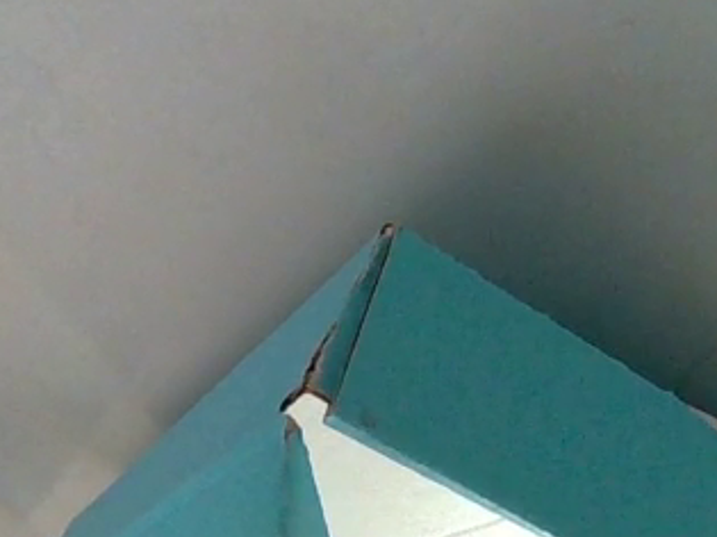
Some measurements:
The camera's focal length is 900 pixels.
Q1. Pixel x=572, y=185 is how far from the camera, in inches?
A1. 5.1 inches

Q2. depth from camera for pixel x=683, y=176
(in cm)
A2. 12.3 centimetres

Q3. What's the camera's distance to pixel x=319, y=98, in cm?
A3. 13.8 centimetres

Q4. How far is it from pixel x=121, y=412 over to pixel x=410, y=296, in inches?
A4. 6.3 inches

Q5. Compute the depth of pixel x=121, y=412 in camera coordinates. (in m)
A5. 0.247 metres

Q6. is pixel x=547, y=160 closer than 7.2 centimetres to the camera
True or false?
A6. false

